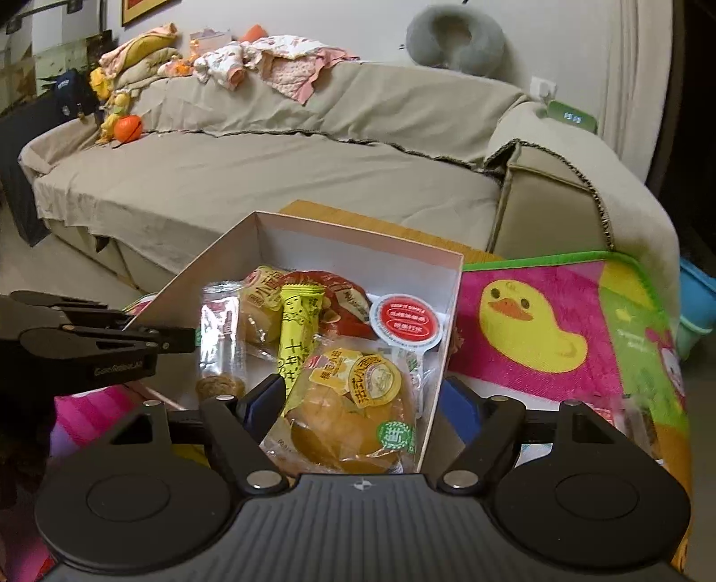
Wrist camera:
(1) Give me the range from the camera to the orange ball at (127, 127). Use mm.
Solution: 1074 mm.
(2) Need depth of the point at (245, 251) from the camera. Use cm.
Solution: 28.9 cm.
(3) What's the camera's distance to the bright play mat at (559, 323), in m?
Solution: 0.303 m.
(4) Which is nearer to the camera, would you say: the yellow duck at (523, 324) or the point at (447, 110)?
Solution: The yellow duck at (523, 324).
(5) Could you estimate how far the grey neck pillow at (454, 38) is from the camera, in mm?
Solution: 802 mm.
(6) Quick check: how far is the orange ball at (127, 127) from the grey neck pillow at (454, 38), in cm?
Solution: 139.8 cm.
